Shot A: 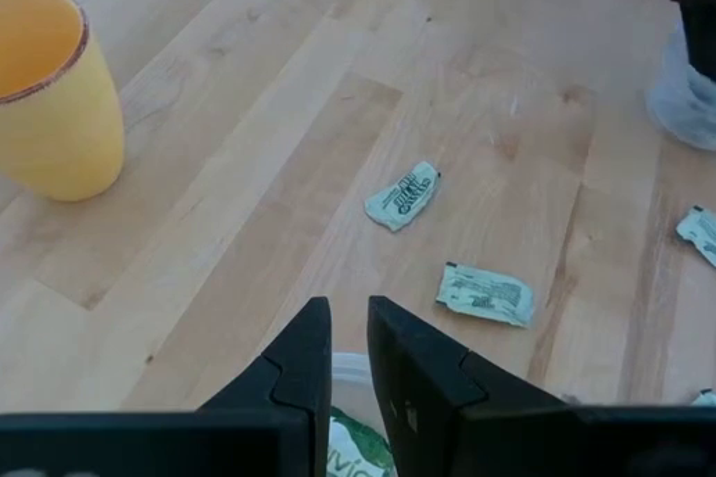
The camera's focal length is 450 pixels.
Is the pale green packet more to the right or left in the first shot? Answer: right
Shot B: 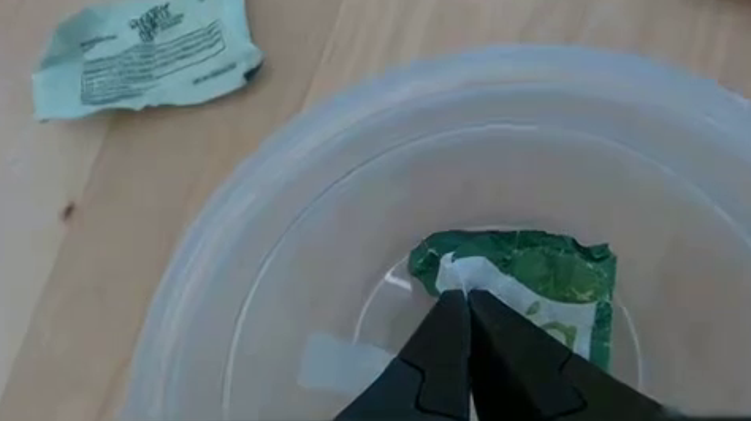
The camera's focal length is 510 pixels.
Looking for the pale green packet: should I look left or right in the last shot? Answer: left
